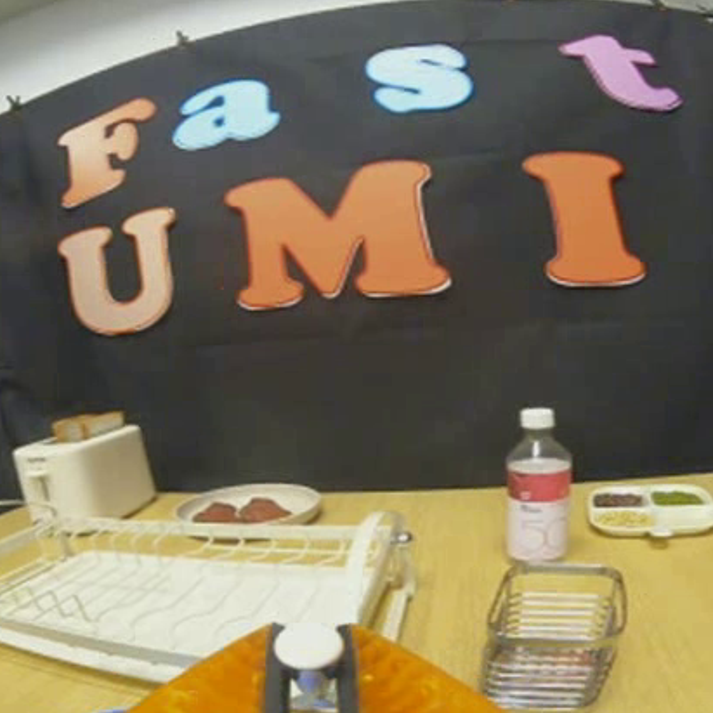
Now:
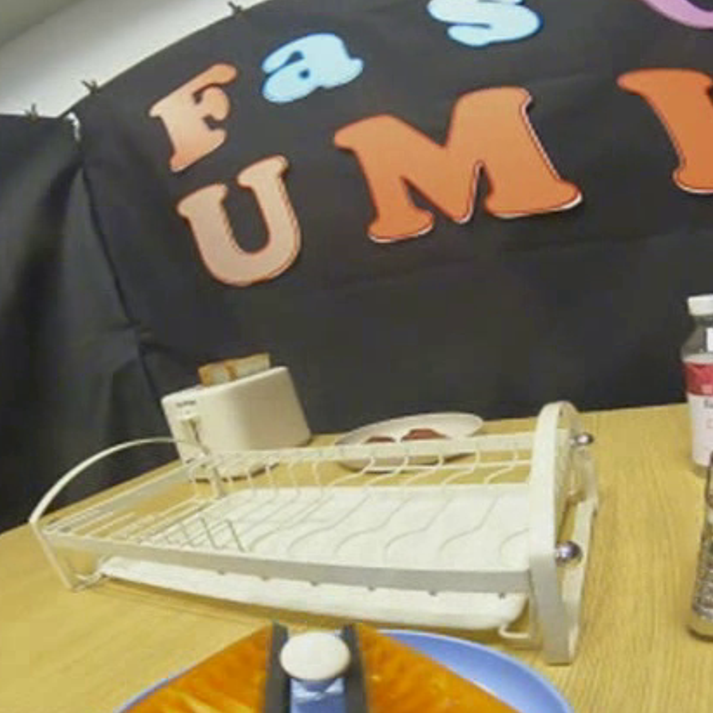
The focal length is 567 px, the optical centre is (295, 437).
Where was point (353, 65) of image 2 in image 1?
[269, 118]
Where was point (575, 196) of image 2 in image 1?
[444, 281]
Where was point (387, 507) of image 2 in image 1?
[224, 584]
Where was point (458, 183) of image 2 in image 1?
[335, 256]
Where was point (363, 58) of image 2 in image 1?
[282, 112]
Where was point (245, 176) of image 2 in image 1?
[131, 223]
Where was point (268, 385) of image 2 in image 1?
[118, 445]
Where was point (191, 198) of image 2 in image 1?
[74, 238]
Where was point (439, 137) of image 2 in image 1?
[328, 207]
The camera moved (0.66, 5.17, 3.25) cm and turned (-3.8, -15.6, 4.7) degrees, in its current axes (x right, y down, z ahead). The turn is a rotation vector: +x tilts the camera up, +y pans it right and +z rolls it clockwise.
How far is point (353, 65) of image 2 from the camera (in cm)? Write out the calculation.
In image 1: (269, 118)
Lens distortion: too large to triangulate
Depth ≈ 74.4 cm
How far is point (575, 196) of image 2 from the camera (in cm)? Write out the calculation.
In image 1: (444, 281)
Lens distortion: too large to triangulate
Depth ≈ 65.2 cm
